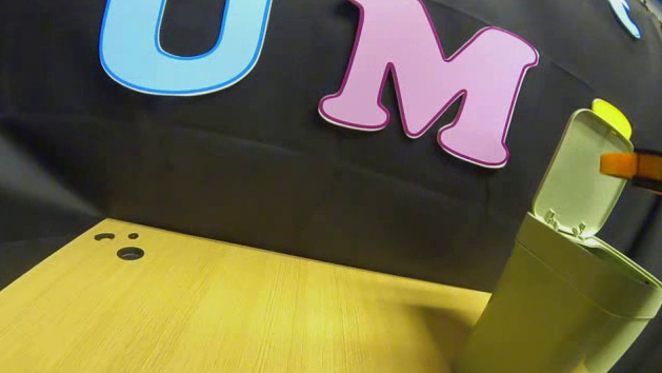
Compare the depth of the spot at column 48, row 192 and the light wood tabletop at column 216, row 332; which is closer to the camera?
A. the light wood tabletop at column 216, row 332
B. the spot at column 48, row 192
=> A
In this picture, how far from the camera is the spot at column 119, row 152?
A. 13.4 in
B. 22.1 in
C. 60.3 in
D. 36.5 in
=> B
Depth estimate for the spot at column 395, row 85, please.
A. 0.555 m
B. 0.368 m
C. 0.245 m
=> A
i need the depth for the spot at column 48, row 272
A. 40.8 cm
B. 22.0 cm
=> A
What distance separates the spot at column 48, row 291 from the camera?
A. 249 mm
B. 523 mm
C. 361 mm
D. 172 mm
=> C
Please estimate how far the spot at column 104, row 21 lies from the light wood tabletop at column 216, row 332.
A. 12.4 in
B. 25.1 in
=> B
